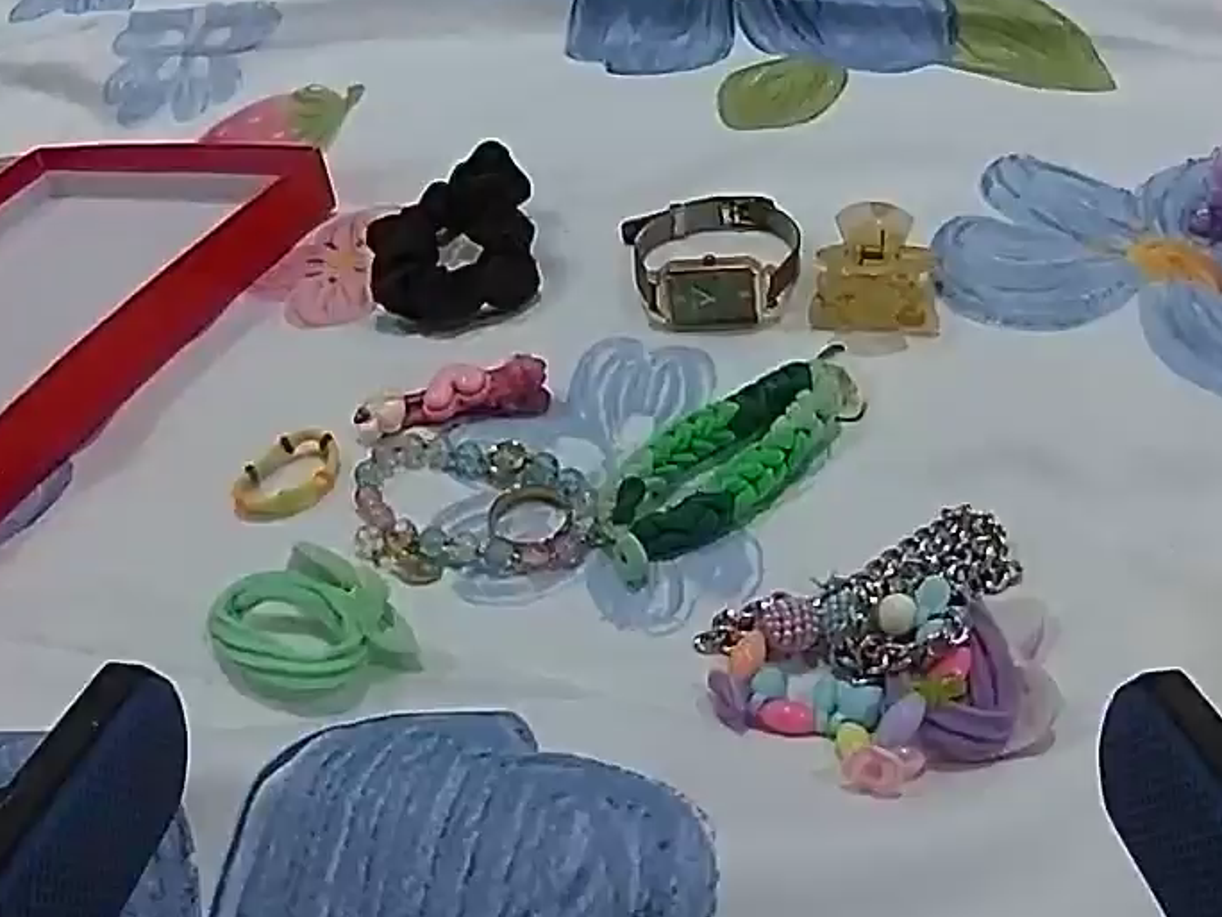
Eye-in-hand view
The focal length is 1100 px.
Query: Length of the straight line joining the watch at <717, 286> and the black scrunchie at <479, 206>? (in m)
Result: 0.094 metres
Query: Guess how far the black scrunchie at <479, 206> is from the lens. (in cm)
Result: 38.4 centimetres
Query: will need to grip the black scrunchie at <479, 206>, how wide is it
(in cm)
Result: 5.9 centimetres
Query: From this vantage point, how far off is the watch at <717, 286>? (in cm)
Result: 34.7 centimetres
